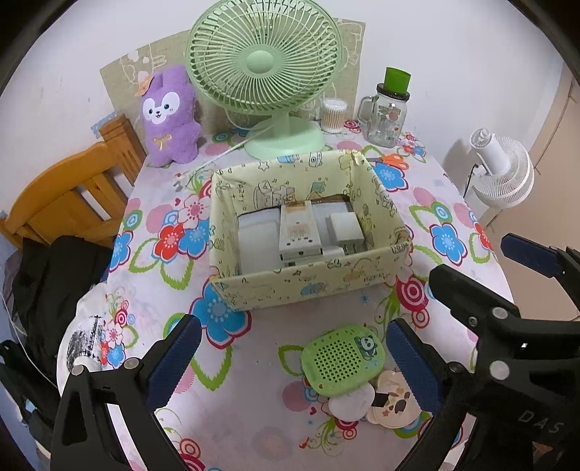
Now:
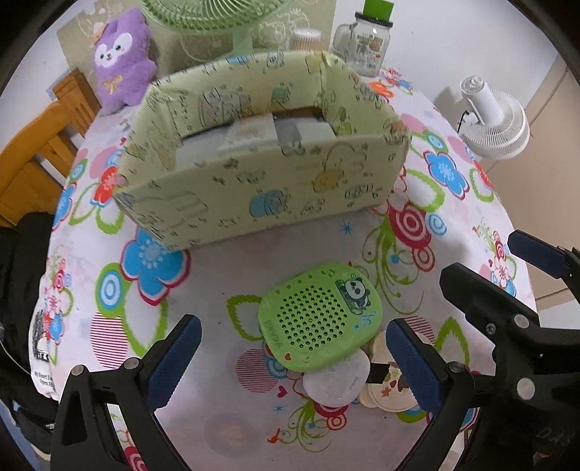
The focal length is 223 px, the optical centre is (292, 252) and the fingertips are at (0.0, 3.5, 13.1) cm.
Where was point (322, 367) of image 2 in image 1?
[342, 394]
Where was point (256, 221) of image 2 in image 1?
[303, 297]
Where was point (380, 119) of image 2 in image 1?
[391, 225]
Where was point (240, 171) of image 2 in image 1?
[301, 276]
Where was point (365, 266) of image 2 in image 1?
[376, 326]
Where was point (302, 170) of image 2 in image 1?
[338, 273]
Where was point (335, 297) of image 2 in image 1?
[353, 348]
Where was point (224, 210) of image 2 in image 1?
[284, 292]
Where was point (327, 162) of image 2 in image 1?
[354, 268]
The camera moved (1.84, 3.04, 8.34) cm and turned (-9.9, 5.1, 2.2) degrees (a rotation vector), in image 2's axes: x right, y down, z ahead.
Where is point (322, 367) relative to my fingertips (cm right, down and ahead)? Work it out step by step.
Same point in image 1: (342, 394)
Lens distortion: too large to triangulate
Depth by eye ≈ 13.9 cm
Right of the camera ≈ 2.1 cm
Down from the camera ≈ 8.0 cm
Offset = (right, down, depth) - fingertips = (2.1, 8.0, 13.9) - (0.0, 3.5, 13.1) = (2.1, 4.5, 0.8) cm
Would the fingertips close on that exact spot? no
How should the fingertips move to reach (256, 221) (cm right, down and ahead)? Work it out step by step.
Same point in image 1: (303, 297)
Lens distortion: small
Without the rotation = (303, 297) rotated by (9.9, -5.1, -2.2) degrees = (284, 258)
Shift in y = 258 - 221 = 37 px
Pixels from centre = 258 - 252 = 6 px
Depth = (focal length · move down - pixels from centre · move ahead) / shift = (223 · 3.04 - 6 · 8.34) / 37 = (677.92 - 50.04) / 37 = 627.88 / 37 = 17.0 cm
Right of the camera = (x - centre x) · depth / focal length = (256 - 292) · 17.0 / 223 = -2.7 cm
Down from the camera = (y - centre y) · depth / focal length = (221 - 252) · 17.0 / 223 = -2.4 cm
Offset = (right, down, depth) - fingertips = (-2.7, -2.4, 17.0) - (0.0, 3.5, 13.1) = (-2.7, -5.9, 3.9) cm
Would the fingertips close on that exact spot? no
